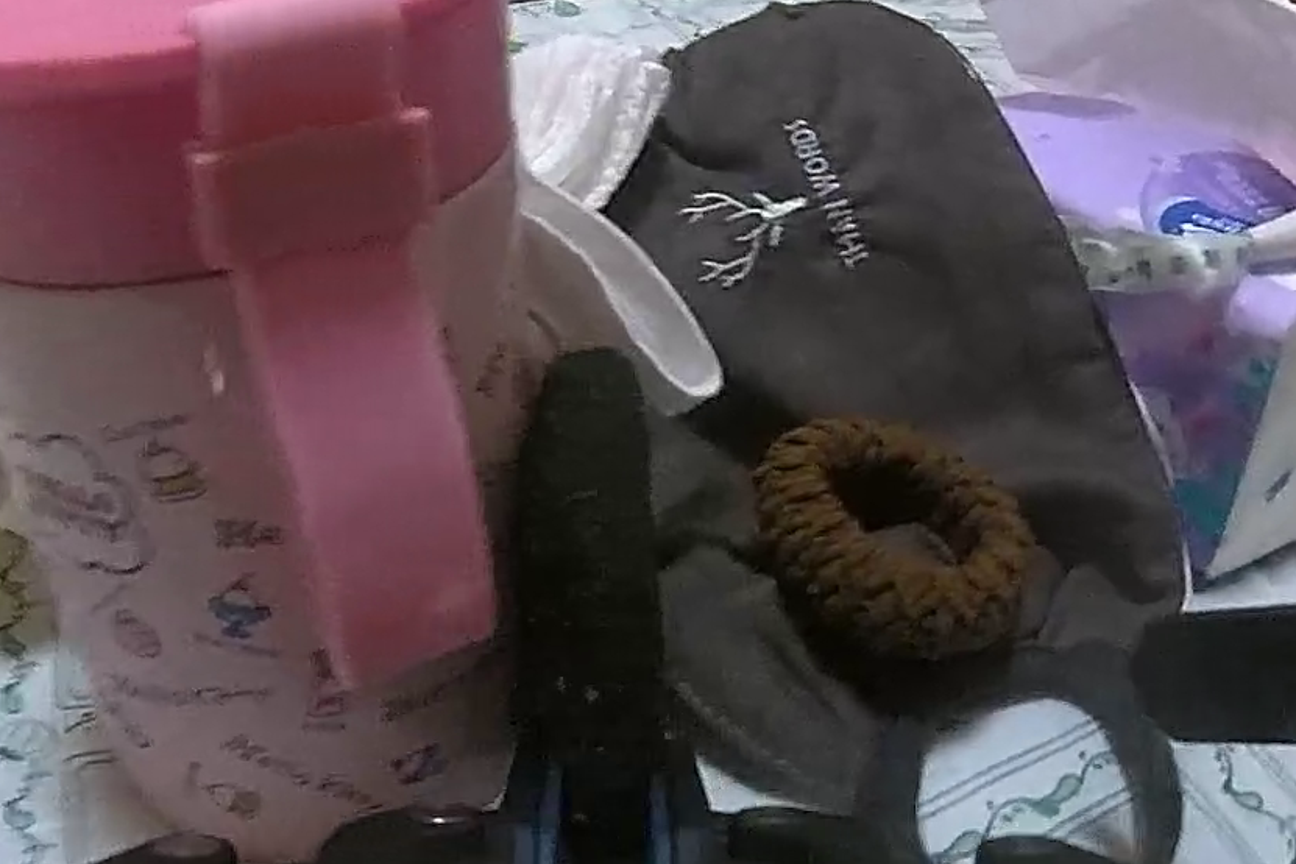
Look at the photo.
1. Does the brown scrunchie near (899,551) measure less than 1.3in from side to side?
no
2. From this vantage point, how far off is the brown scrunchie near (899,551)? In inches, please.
~7.2in
